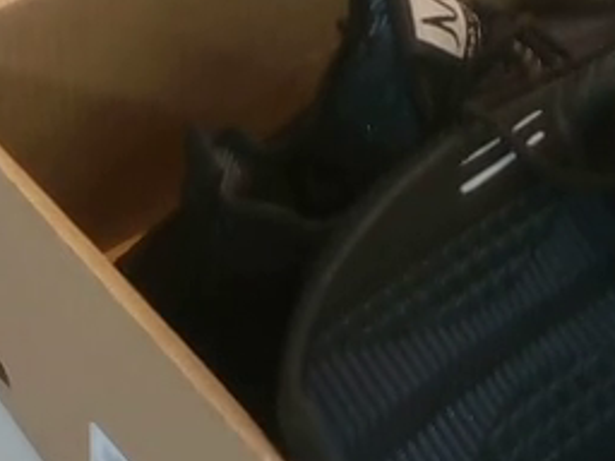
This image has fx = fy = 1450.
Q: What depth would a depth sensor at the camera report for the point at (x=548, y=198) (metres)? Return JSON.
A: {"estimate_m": 0.399}
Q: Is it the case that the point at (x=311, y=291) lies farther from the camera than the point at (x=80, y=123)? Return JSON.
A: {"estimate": false}
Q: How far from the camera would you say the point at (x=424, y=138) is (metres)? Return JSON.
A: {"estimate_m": 0.440}
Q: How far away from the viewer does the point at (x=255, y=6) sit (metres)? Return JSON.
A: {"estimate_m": 0.466}
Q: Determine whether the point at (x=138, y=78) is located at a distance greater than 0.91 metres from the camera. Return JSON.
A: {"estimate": false}
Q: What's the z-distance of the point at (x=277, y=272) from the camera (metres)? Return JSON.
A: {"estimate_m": 0.403}
